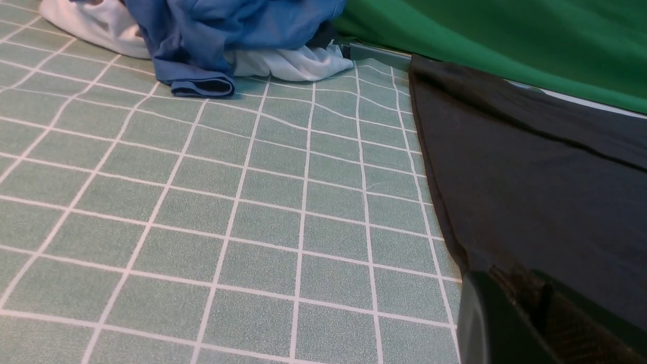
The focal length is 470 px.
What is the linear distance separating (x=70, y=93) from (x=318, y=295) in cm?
31.8

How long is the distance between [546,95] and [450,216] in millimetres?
348

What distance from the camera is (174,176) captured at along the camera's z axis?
37.3 cm

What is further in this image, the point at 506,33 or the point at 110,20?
the point at 506,33

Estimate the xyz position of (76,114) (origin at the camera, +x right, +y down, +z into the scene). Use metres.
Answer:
(-0.219, -0.060, 0.421)

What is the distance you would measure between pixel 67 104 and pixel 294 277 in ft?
0.924

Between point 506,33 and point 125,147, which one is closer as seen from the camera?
point 125,147

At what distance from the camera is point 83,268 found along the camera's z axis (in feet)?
0.944

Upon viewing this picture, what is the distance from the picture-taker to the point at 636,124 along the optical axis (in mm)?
603

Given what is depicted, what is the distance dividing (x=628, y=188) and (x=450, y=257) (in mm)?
245

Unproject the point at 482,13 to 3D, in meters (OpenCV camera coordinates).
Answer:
(0.200, -0.213, 0.600)

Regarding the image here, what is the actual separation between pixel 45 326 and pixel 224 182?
162mm

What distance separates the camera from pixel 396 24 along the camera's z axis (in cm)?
60.2

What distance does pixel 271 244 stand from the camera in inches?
12.92

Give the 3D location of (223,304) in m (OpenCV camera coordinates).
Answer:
(-0.060, 0.073, 0.281)

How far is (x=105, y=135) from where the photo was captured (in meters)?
0.402

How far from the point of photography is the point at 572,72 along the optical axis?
2.134 ft

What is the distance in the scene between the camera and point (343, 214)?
14.44 inches

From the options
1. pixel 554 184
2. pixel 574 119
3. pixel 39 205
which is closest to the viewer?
pixel 39 205

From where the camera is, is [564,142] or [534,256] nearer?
[534,256]

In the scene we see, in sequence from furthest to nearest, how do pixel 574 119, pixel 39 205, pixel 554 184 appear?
pixel 574 119, pixel 554 184, pixel 39 205

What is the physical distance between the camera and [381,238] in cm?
35.1

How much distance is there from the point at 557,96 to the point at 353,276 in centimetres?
48.8
